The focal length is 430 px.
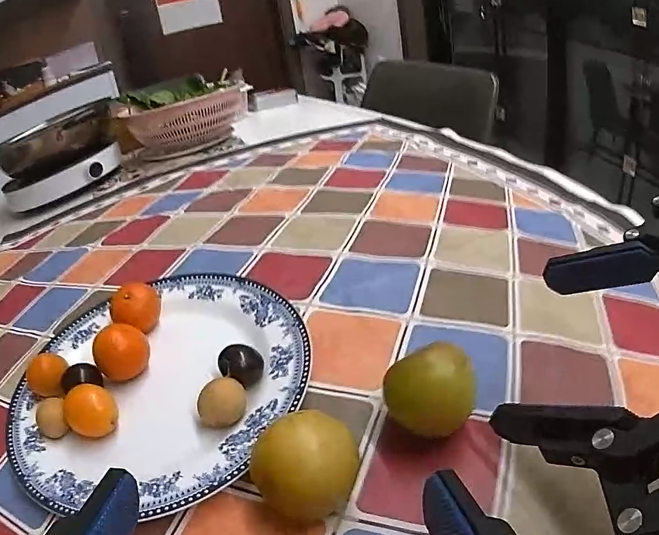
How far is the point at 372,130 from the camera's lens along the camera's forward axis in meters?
0.761

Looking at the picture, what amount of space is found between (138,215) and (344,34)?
1860mm

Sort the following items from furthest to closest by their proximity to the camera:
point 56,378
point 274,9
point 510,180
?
point 274,9, point 510,180, point 56,378

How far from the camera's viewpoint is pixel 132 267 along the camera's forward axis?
1.345 ft

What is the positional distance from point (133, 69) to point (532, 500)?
96.09 inches

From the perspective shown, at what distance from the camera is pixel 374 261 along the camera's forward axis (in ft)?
1.204

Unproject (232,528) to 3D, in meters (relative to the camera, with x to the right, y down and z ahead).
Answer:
(-0.045, 0.123, 0.174)

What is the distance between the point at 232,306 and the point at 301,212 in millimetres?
181

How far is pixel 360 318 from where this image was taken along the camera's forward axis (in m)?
0.303

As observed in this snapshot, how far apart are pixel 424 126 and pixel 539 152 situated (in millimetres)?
1033

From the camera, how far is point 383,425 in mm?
223

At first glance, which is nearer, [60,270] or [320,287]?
[320,287]

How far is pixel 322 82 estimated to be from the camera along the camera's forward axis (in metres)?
2.216

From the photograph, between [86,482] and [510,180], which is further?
[510,180]

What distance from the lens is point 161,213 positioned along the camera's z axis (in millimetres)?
522

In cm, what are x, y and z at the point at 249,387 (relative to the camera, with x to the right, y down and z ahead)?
(-4.8, 7.1, 24.6)

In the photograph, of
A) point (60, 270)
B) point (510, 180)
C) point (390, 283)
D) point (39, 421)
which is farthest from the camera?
point (510, 180)

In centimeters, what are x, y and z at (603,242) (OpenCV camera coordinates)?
(28.4, -4.1, 38.5)

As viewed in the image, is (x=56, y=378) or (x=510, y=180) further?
(x=510, y=180)

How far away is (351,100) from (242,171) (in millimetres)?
1689

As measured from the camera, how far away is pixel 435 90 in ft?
2.658

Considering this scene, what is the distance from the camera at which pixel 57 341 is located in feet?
0.962

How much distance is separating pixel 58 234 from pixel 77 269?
0.523 feet
